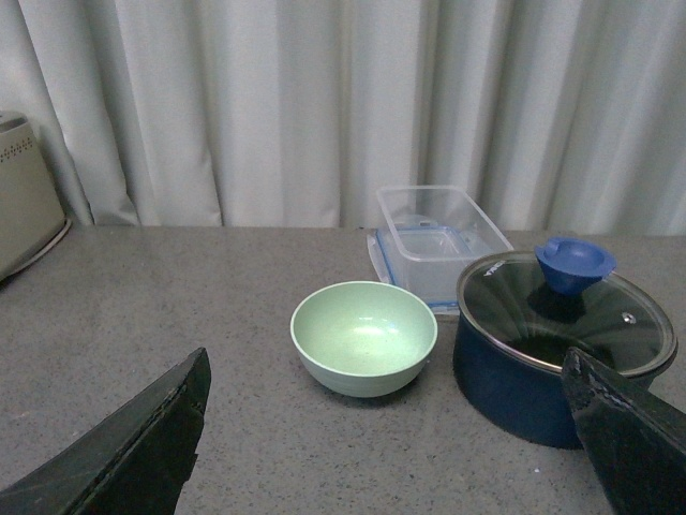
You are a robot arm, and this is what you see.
Operator: Teleop here, how wide is the green bowl at (362, 335) so I can set the jaws?
Robot: 5.1in.
Operator: Estimate depth: the green bowl at (362, 335).
Robot: 17.9in.
